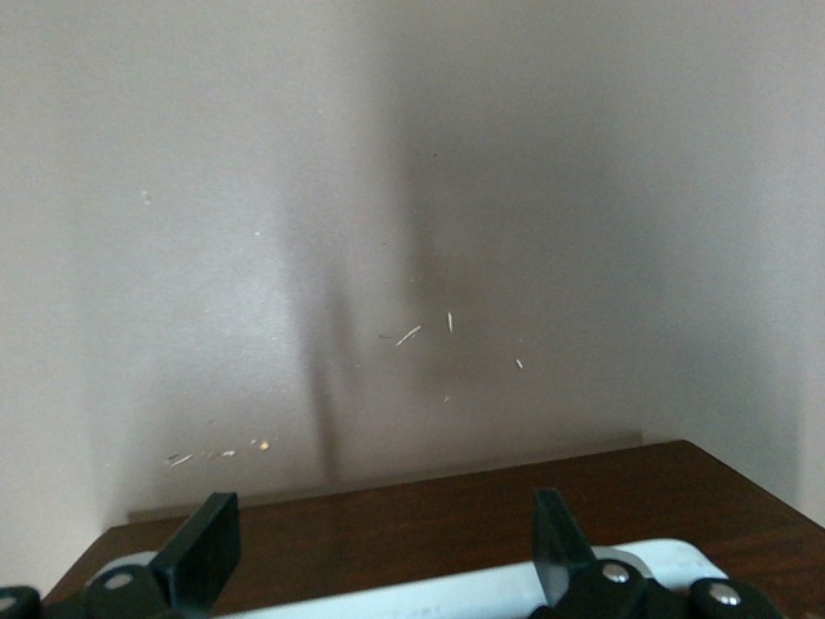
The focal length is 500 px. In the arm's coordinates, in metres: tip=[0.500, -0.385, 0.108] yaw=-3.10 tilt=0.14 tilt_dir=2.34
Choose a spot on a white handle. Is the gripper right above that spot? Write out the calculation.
White handle: at (450, 591)
Where the gripper would land: (378, 388)
Error right in the image ~ 0.019 m
Error up in the image ~ -0.022 m
Image right, in the arm's axes = (cos(yaw), sin(yaw)) = (cos(-3.10), sin(-3.10)) = (-0.999, -0.042)
Image up, in the arm's axes = (-sin(yaw), cos(yaw)) = (0.042, -0.999)
Move = error right * image right + error up * image up = 0.019 * (-0.999, -0.042) + (-0.022) * (0.042, -0.999) = (-0.020, 0.021) m
New position = tip + move = (0.500, -0.385) + (-0.020, 0.021) = (0.480, -0.364) m
Length of the move = sqrt((-0.020)**2 + 0.021**2) = 0.029 m
Lined up (within 0.02 m)? 0.029 >= 0.02, so no
